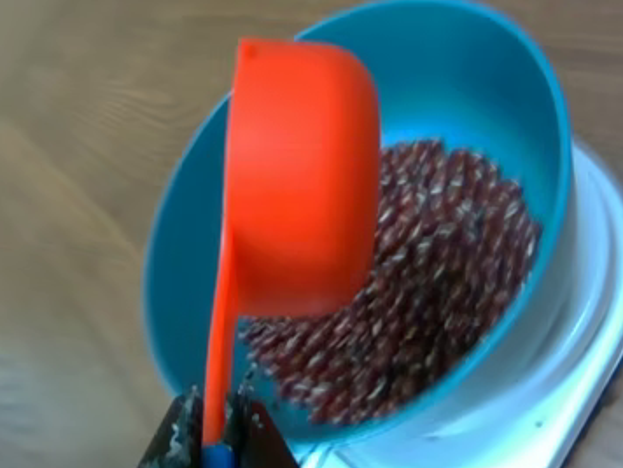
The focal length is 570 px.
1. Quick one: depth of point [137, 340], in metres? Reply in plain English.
0.381 meters from the camera.
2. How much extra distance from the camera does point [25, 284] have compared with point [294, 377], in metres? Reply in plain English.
About 0.286 meters.
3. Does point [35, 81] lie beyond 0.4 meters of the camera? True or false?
True.
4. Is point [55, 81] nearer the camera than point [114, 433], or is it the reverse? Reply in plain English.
Point [114, 433], by the look of it.
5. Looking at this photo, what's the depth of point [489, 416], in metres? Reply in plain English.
About 0.207 meters.
